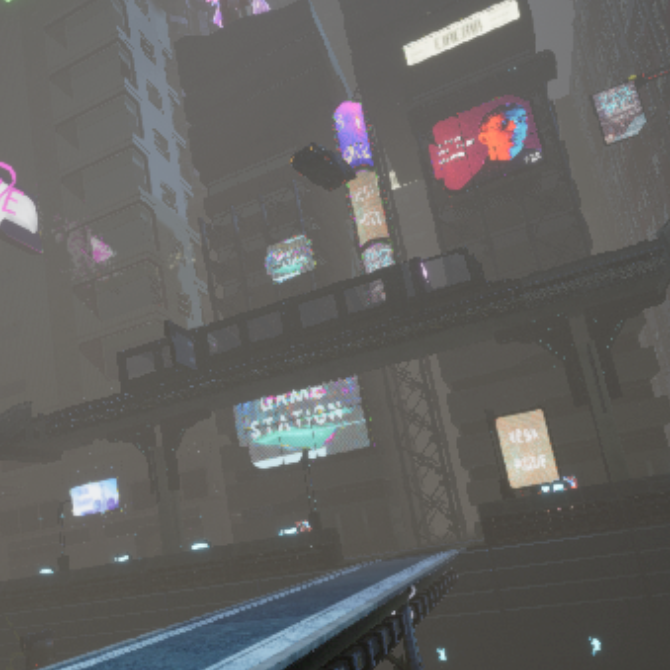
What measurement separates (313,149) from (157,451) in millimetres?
20794

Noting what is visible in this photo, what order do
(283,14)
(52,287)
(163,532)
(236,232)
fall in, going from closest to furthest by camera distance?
(163,532), (236,232), (283,14), (52,287)

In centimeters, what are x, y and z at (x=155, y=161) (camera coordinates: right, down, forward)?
(-1881, -1753, 6611)

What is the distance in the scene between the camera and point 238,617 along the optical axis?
13.8m

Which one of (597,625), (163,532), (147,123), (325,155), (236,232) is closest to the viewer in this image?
(597,625)

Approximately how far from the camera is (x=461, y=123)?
46078 mm

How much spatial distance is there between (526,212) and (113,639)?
36699 millimetres

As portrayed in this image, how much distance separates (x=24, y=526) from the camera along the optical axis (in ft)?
183

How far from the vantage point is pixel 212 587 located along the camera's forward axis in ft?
109

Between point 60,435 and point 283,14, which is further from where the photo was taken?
point 283,14

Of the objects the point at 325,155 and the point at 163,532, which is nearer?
the point at 325,155

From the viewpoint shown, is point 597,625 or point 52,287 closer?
point 597,625

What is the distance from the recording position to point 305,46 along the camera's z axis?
5334 cm

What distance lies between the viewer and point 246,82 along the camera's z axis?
178 ft

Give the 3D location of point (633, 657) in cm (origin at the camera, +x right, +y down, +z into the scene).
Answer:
(1274, 1403, 2777)

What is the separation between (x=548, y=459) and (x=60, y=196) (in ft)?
170

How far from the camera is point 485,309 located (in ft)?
112

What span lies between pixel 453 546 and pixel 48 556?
39.7 meters

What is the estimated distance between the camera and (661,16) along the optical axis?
159ft

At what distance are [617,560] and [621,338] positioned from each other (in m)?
17.6

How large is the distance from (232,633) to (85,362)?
51.8m

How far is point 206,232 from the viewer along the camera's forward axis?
169ft

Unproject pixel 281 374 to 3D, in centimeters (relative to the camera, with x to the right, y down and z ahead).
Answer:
(-325, 240, 3661)
